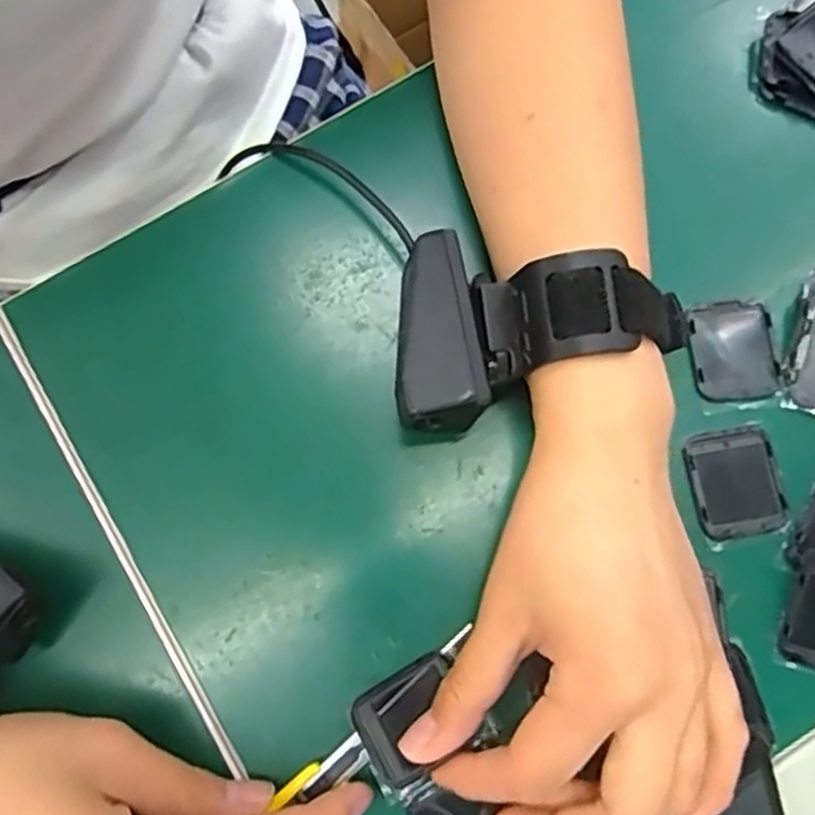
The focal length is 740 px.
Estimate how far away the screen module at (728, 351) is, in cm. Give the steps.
Opposite edges: (733, 301), (733, 401)
Physical size ≈ 4.0 cm
Size in pixels = 401 − 301 = 100 px
Depth = focal length × physical size ÷ size in pixels = 740 × 4.0 ÷ 100 = 29.6 cm
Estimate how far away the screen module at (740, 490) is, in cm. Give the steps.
Opposite edges: (722, 431), (748, 536)
Physical size ≈ 4.1 cm
Size in pixels = √((748 − 722)² + (536 − 431)²) = 108 px
Depth = focal length × physical size ÷ size in pixels = 740 × 4.1 ÷ 108 = 28.1 cm
